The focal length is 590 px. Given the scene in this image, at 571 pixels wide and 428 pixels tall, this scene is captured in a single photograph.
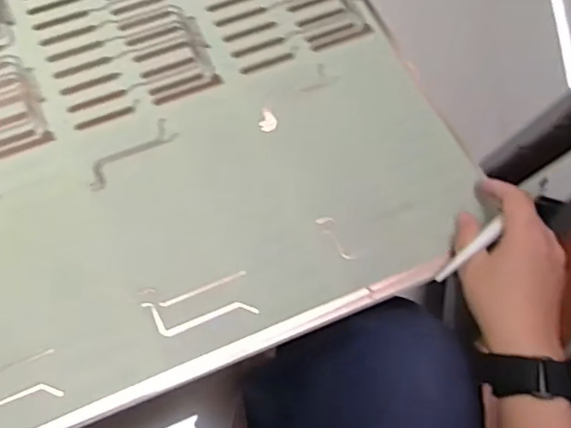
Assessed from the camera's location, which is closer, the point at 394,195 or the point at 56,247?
the point at 56,247

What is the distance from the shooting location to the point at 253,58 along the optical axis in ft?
1.79

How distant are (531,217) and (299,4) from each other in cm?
28.0

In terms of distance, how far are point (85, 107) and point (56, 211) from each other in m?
0.10

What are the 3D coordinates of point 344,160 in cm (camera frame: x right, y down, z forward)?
(4.7, -4.6, 52.2)

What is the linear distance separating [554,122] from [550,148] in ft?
0.12

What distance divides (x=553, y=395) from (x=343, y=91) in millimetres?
289

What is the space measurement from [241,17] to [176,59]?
0.08m

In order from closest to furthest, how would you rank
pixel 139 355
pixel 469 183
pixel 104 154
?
pixel 139 355
pixel 104 154
pixel 469 183

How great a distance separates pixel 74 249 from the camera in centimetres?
44.8

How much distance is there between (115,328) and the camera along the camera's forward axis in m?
0.43

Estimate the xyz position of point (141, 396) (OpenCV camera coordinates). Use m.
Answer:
(-0.106, 0.135, 0.422)

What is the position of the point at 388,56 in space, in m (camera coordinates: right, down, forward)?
(0.090, -0.145, 0.571)

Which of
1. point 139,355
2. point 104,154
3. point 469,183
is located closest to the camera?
point 139,355

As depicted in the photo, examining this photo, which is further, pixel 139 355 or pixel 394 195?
pixel 394 195

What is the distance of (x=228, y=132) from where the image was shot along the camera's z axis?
51.2cm

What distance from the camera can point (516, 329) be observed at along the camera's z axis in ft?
1.46

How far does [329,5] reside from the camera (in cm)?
58.6

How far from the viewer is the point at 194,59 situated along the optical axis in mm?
532

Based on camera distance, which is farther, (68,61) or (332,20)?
(332,20)

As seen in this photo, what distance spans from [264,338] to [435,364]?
0.12 m

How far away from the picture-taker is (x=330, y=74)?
21.84 inches

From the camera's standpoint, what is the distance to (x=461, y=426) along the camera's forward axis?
1.448ft
